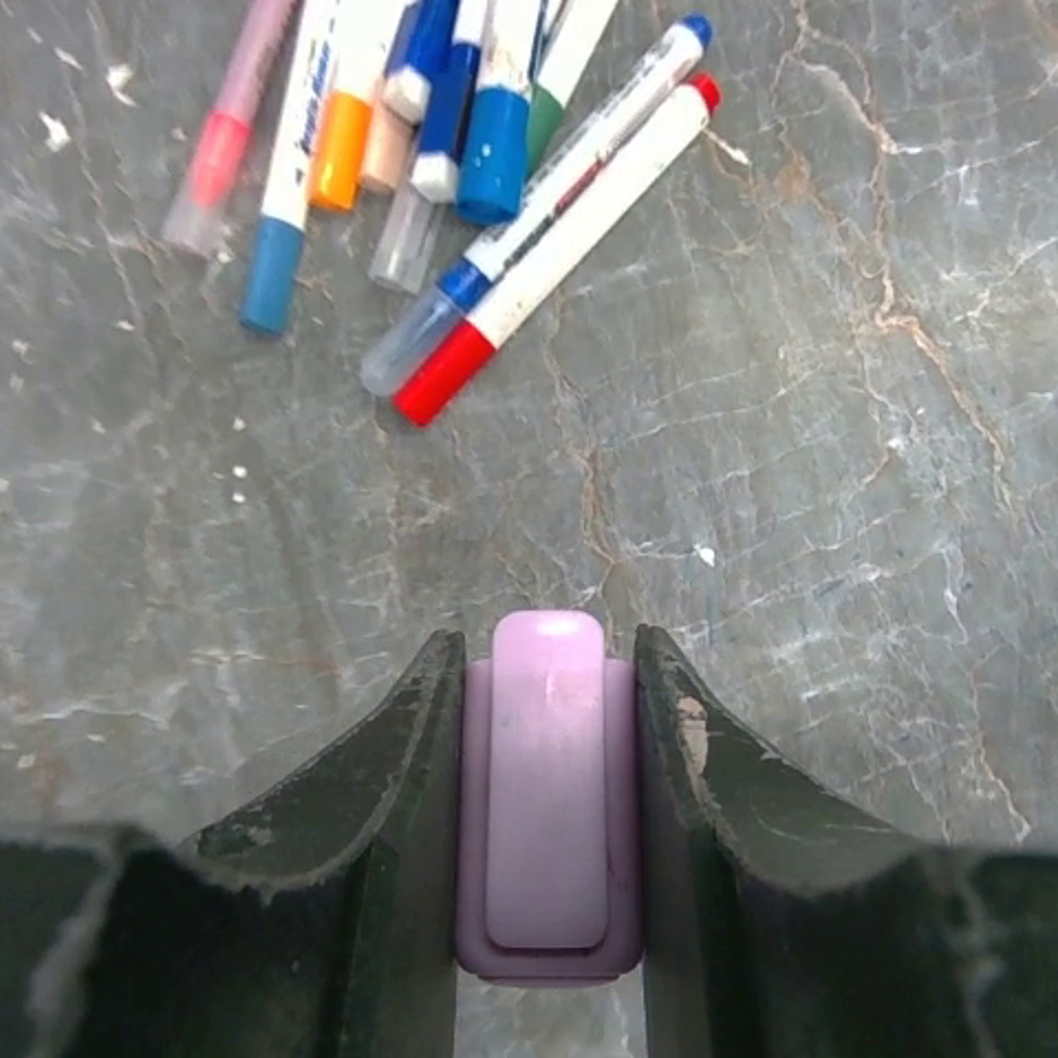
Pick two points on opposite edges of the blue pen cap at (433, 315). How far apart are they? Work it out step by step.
Real size: about 4.5 cm
Edges: (367, 389), (475, 270)
Apparent size = sqrt((475 - 367)^2 + (389 - 270)^2) = 161 px
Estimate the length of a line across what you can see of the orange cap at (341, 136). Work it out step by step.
Real size: about 3.1 cm
Edges: (327, 208), (350, 96)
Apparent size = sqrt((350 - 327)^2 + (208 - 96)^2) = 114 px
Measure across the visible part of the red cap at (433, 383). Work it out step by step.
Real size: about 3.0 cm
Edges: (404, 415), (481, 333)
Apparent size = sqrt((481 - 404)^2 + (415 - 333)^2) = 112 px
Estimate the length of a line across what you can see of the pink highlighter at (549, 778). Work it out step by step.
Real size: about 4.4 cm
Edges: (549, 611), (549, 986)
Apparent size = 986 - 611 = 375 px
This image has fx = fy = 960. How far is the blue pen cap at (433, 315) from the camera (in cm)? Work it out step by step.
Depth = focal length * real size / apparent size = 960 * 4.5 / 161 = 26.8 cm
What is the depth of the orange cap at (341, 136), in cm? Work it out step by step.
Depth = focal length * real size / apparent size = 960 * 3.1 / 114 = 26.1 cm
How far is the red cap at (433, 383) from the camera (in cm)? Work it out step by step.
Depth = focal length * real size / apparent size = 960 * 3.0 / 112 = 25.7 cm
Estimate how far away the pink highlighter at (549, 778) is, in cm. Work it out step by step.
Depth = focal length * real size / apparent size = 960 * 4.4 / 375 = 11.3 cm
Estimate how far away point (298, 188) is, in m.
0.26
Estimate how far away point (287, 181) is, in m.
0.26
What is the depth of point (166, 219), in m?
0.27
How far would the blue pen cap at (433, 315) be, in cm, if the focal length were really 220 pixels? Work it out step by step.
Depth = focal length * real size / apparent size = 220 * 4.5 / 161 = 6.1 cm
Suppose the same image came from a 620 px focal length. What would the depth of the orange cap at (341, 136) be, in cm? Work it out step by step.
Depth = focal length * real size / apparent size = 620 * 3.1 / 114 = 16.9 cm
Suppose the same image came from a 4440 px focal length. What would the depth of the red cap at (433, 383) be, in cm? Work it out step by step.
Depth = focal length * real size / apparent size = 4440 * 3.0 / 112 = 118.9 cm
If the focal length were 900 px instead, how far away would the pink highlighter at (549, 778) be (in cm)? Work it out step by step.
Depth = focal length * real size / apparent size = 900 * 4.4 / 375 = 10.6 cm
